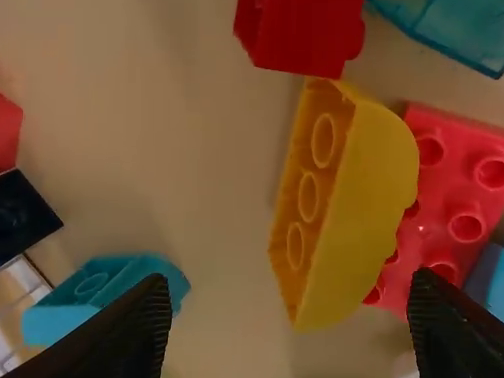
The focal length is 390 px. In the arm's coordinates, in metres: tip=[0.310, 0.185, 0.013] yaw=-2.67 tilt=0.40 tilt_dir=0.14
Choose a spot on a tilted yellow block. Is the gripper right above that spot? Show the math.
Tilted yellow block: at (351, 212)
Spot straight below the gripper: (291, 290)
Error right in the picture ≈ 0.014 m
Error up in the picture ≈ 0.023 m
Picture right, in the arm's axes = (cos(yaw), sin(yaw)) = (cos(-2.67), sin(-2.67)) = (-0.891, -0.454)
Picture up, in the arm's axes = (-sin(yaw), cos(yaw)) = (0.454, -0.891)
Move = error right × picture right + error up × picture up = 0.014 × (-0.891, -0.454) + 0.023 × (0.454, -0.891) = (-0.002, -0.027) m
Target = tip + move = (0.310, 0.185) + (-0.002, -0.027) = (0.308, 0.158) m
Distance to move = √((-0.002)² + (-0.027)²) = 0.027 m
Lined up (within 0.02 m)? 0.027 ≥ 0.02, so no
